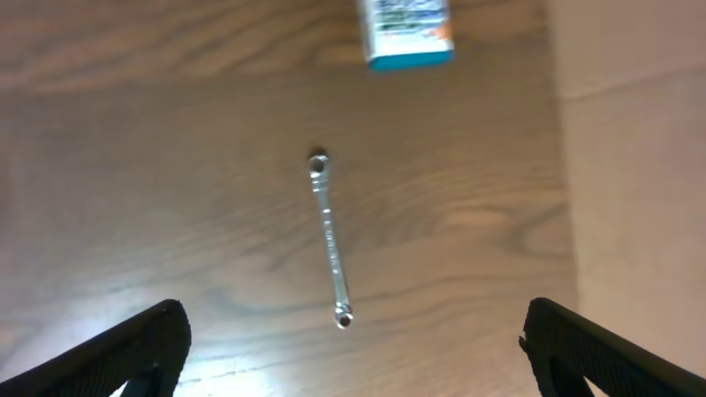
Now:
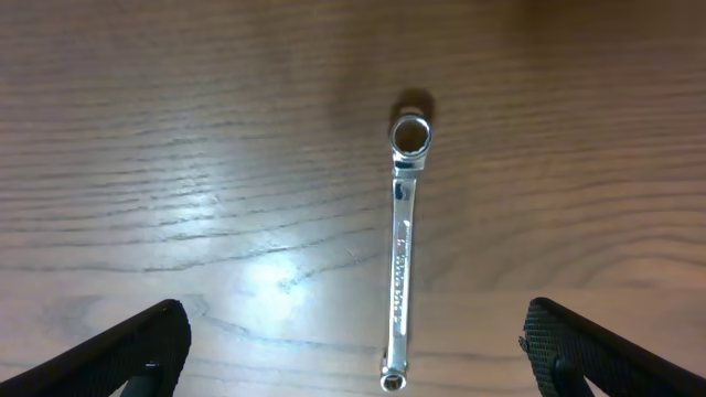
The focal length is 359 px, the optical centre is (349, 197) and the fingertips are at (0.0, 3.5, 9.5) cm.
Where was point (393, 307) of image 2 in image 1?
[332, 268]
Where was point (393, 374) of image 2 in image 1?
[343, 314]
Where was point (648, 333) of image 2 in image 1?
[474, 258]
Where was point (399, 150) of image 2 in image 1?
[314, 171]
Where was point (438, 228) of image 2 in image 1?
[345, 214]
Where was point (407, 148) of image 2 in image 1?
[318, 171]
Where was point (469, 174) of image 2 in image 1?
[352, 182]
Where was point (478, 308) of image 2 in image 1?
[380, 259]
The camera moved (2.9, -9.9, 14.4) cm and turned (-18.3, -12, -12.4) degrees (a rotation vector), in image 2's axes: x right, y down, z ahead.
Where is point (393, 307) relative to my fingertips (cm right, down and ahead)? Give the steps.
In image 1: (332, 268)
Lens distortion: small
Corrected for the turn = (332, 268) rotated by (18.3, 12, 12.4) degrees = (405, 156)
Parallax in y = 156 - 307 = -151 px
Pixels from centre = 156 - 197 = -41 px
Depth = (focal length · move down - pixels from centre · move ahead) / parallax = (359 · (-9.9) - (-41) · 14.4) / (-151) = (-3554.1 - (-590.4)) / (-151) = -2963.7 / (-151) = 19.6 cm
Right of the camera = (x - centre x) · depth / focal length = (393 - 349) · 19.6 / 359 = 2.4 cm
Down from the camera = (y - centre y) · depth / focal length = (307 - 197) · 19.6 / 359 = 6.0 cm
From the fingertips = (right, down, depth) - fingertips = (2.4, 6.0, 19.6) - (0.0, 3.5, 9.5) = (2.4, 2.5, 10.1) cm
Between the fingers? no
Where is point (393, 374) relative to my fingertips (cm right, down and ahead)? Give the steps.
In image 1: (343, 314)
Lens distortion: small
Corrected for the turn = (343, 314) rotated by (18.3, 12, 12.4) degrees = (405, 201)
Parallax in y = 201 - 374 = -173 px
Pixels from centre = 201 - 197 = 4 px
Depth = (focal length · move down - pixels from centre · move ahead) / parallax = (359 · (-9.9) - 4 · 14.4) / (-173) = (-3554.1 - 57.6) / (-173) = -3611.7 / (-173) = 20.9 cm
Right of the camera = (x - centre x) · depth / focal length = (393 - 349) · 20.9 / 359 = 2.6 cm
Down from the camera = (y - centre y) · depth / focal length = (374 - 197) · 20.9 / 359 = 10.3 cm
From the fingertips = (right, down, depth) - fingertips = (2.6, 10.3, 20.9) - (0.0, 3.5, 9.5) = (2.6, 6.8, 11.4) cm
Between the fingers? no
